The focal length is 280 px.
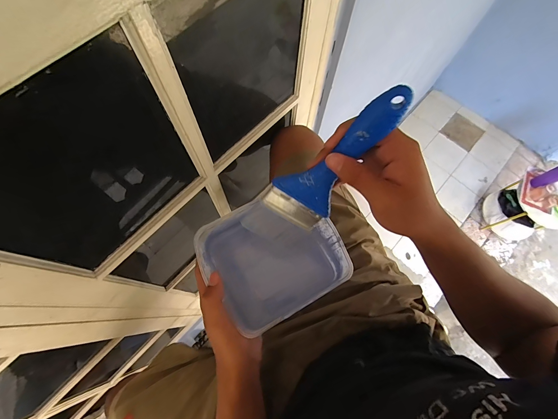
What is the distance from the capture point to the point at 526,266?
2.124 metres

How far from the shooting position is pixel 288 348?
1.442 feet

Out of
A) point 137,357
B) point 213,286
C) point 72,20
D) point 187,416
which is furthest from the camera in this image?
point 137,357

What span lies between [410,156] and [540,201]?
2.240 metres

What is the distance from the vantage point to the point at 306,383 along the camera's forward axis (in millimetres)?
419

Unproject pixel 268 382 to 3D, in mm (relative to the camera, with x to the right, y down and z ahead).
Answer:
(-16, 256, 418)

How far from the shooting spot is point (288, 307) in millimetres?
402

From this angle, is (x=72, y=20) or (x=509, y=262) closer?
(x=72, y=20)

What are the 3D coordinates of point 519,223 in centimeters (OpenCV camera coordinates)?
(178.1, 10.3, 209.1)

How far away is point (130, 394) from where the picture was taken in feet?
1.928

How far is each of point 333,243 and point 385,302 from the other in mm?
147

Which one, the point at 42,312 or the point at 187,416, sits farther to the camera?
the point at 187,416

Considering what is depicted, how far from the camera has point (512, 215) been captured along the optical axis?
6.837 feet

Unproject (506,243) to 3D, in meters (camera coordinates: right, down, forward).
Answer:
(1.758, 0.263, 2.181)

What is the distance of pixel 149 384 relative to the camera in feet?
1.880

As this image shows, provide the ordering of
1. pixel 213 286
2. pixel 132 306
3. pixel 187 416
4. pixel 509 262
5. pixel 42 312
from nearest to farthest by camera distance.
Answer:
pixel 213 286 < pixel 42 312 < pixel 187 416 < pixel 132 306 < pixel 509 262

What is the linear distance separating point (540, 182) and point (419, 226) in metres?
2.205

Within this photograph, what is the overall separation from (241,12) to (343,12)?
193.9cm

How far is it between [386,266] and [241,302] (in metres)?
0.267

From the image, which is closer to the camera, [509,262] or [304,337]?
[304,337]

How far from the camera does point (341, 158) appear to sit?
0.254m

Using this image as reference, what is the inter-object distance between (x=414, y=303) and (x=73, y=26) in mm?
580

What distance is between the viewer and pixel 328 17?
47.4 centimetres
